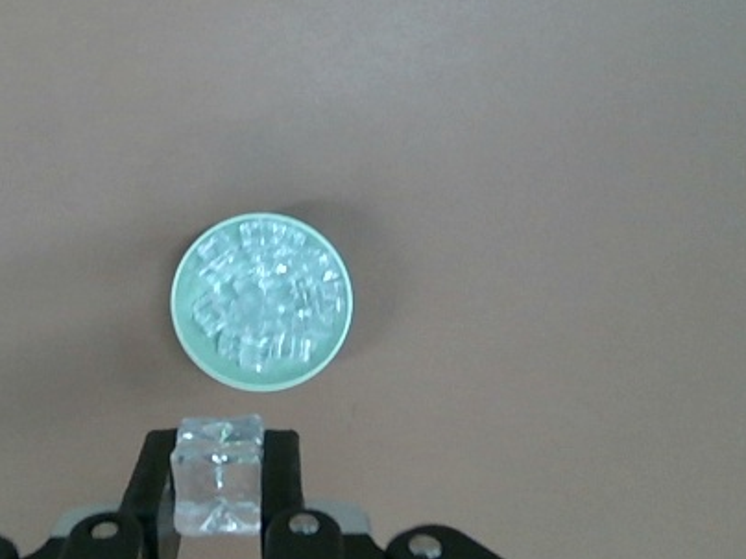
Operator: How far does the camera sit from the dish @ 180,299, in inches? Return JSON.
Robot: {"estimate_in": 21.0}
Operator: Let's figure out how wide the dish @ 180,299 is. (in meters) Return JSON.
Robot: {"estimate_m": 0.135}
